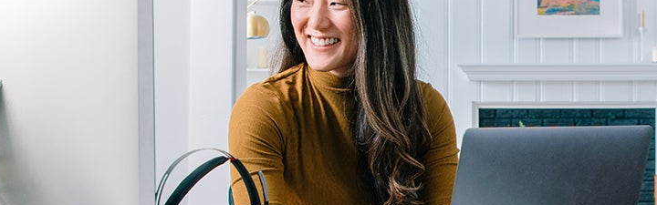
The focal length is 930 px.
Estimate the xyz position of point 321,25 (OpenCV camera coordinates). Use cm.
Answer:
(-1, -14, 168)

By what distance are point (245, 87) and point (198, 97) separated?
0.11 meters

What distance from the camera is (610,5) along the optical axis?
598cm

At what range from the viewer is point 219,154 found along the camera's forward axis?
211 cm

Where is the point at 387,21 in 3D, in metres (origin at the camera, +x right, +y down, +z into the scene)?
(0.11, -0.15, 1.69)

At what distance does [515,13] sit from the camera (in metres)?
6.07

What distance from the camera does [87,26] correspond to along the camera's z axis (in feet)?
3.26

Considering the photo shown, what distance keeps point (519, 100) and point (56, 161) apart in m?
5.20

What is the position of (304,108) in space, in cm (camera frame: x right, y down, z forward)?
(-4, 1, 175)

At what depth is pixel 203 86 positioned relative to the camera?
83.6 inches

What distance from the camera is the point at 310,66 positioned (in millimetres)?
1757

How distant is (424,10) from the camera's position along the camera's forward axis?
615 centimetres

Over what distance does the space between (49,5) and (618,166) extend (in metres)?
0.70

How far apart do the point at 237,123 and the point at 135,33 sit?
2.32 feet

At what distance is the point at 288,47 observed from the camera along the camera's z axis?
6.28 feet

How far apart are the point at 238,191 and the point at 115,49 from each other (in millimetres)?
596

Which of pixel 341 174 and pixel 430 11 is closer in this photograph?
pixel 341 174

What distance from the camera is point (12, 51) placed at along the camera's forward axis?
1080 mm

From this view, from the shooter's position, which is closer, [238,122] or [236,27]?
[238,122]

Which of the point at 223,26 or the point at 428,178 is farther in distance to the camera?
the point at 223,26

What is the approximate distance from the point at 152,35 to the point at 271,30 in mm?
5484

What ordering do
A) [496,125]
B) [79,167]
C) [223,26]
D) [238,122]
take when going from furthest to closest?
[496,125] > [223,26] > [238,122] > [79,167]

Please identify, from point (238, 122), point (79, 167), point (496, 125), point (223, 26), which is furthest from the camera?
point (496, 125)
